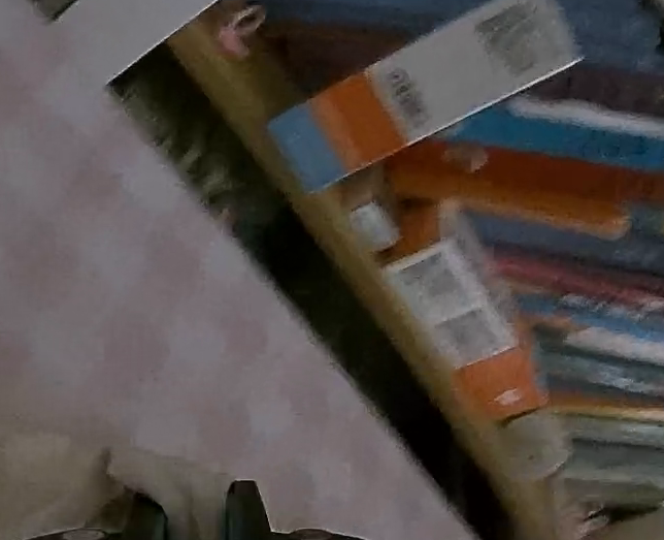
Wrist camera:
Comparing how far pixel (316, 109) and pixel (253, 163) are from the camera, the farther is pixel (253, 163).
The distance from pixel (651, 502) to pixel (316, 109) is four hundred fifty-eight millimetres.
Pixel (312, 467) appears at a camera distance of three hundred fifty-eight millimetres.
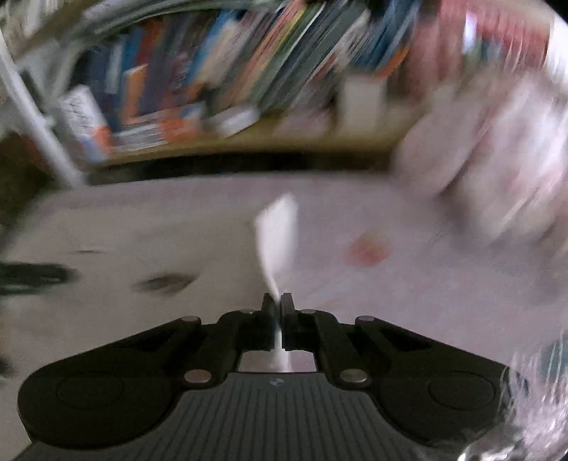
Comparing how far pixel (197, 97) and pixel (451, 334) are from the camera, the farther is pixel (197, 97).
The distance from pixel (197, 97) to pixel (451, 334) is four hundred forty-two millimetres.
Pixel (148, 76) appears at a camera distance of three hundred fifteen millimetres.
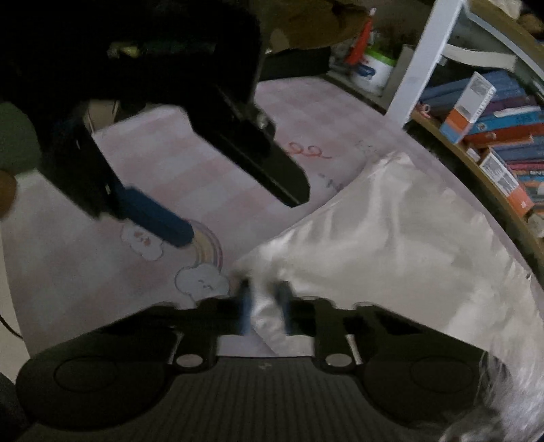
Comparing how far pixel (301, 149) and pixel (371, 243) are from the camera, the farther is pixel (301, 149).
The distance from pixel (301, 149) to pixel (311, 264) is one hundred forty-seven millimetres.
Pixel (205, 327) appears at a camera distance of seventy-three millimetres.
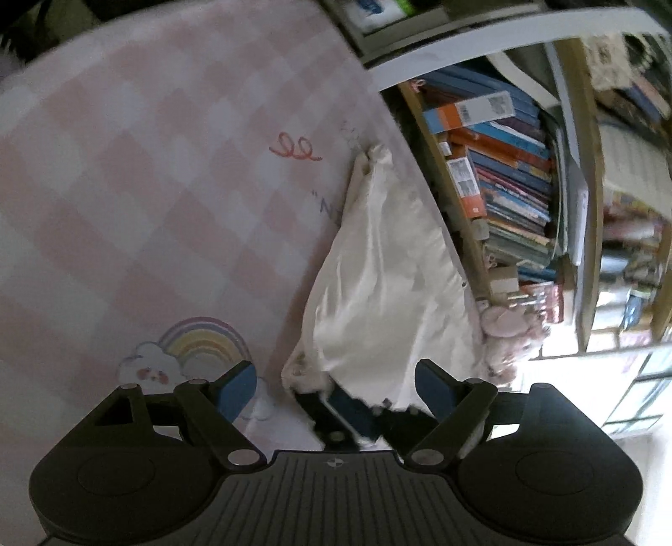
Comparing how far pixel (103, 423) and pixel (83, 336) are from the camera, the farther is pixel (83, 336).
The distance from pixel (137, 423) to pixel (497, 301) is eight hundred forty-four millimetres.
Pixel (460, 166) appears at a camera distance of four hundred ninety-four millimetres.
